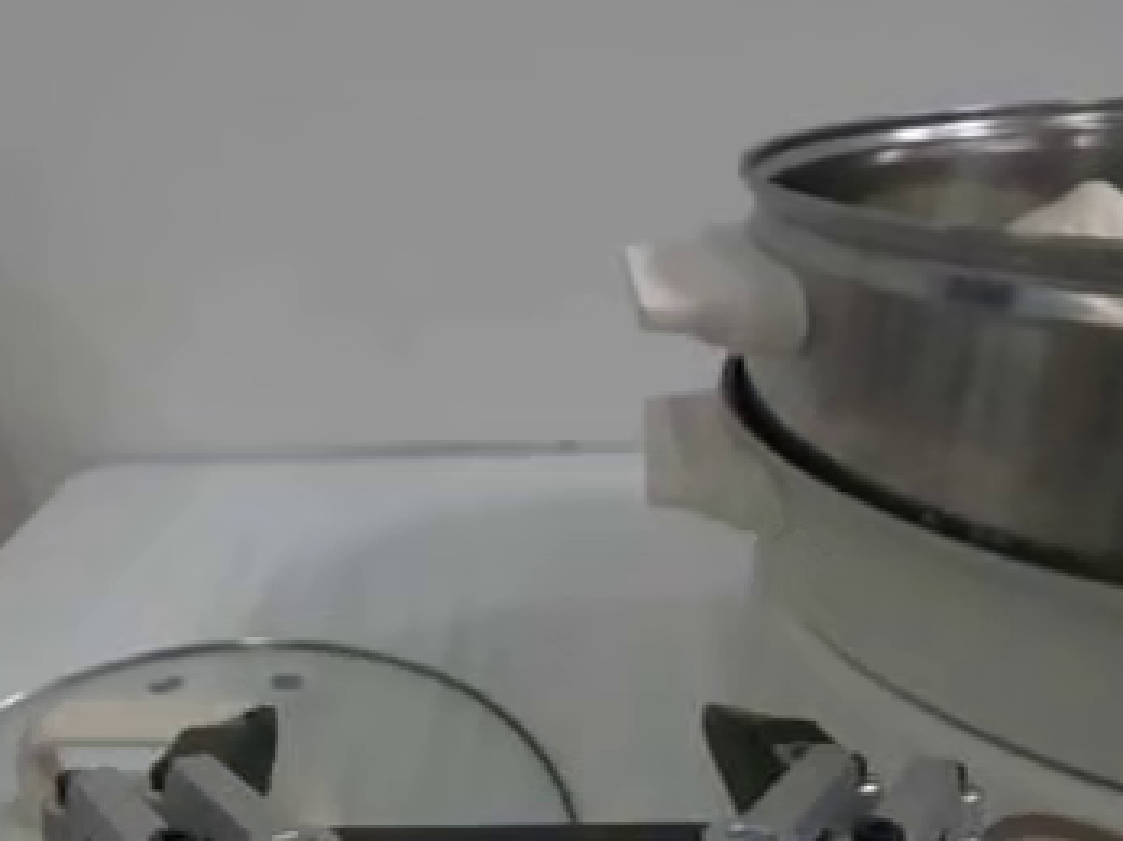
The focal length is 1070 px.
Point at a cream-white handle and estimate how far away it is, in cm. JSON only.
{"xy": [710, 289], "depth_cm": 29.9}
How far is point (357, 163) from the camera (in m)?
0.64
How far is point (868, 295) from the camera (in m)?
0.26
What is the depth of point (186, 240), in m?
0.67
